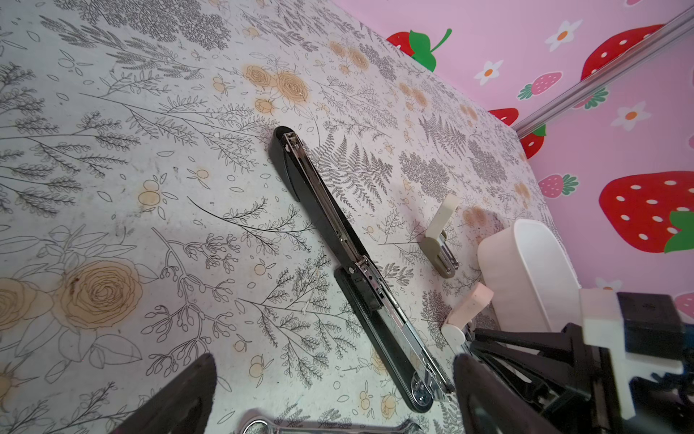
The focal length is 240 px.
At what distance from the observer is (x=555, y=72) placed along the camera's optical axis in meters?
0.633

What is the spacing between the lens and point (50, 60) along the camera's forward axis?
0.582 feet

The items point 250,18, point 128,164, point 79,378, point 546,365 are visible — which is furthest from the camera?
point 250,18

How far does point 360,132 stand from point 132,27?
0.826ft

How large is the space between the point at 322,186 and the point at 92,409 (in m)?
0.203

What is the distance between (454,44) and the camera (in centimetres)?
54.6

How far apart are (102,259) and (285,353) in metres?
0.137

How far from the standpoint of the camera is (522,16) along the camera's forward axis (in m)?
0.508

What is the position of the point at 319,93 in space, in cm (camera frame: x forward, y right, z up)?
(32.3, -2.4, 16.7)

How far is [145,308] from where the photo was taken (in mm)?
157

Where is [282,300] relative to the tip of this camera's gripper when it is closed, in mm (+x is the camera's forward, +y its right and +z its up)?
(110, -46, -6)

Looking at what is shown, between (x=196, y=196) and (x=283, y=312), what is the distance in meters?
0.114

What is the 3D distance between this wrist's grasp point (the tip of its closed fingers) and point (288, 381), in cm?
11.5

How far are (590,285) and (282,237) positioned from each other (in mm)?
805

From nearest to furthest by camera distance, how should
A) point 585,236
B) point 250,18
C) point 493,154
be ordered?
1. point 250,18
2. point 493,154
3. point 585,236

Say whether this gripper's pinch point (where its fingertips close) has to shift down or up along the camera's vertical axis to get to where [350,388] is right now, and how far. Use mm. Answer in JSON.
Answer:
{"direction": "down", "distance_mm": 79}

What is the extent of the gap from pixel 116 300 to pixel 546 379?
341mm

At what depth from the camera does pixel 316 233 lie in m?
0.245

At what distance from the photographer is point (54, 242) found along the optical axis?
14.6 centimetres

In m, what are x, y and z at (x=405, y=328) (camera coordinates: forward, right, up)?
(0.223, 0.062, -0.087)

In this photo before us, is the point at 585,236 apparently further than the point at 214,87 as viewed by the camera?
Yes

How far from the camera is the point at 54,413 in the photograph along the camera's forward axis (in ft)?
0.408

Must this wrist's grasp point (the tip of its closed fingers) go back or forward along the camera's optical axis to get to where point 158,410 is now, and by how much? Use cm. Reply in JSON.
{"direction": "back", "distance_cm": 2.6}

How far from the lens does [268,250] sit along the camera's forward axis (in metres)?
0.213

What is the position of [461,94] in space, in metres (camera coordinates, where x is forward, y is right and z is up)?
(0.608, 0.312, 0.310)

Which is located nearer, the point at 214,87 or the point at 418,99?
the point at 214,87
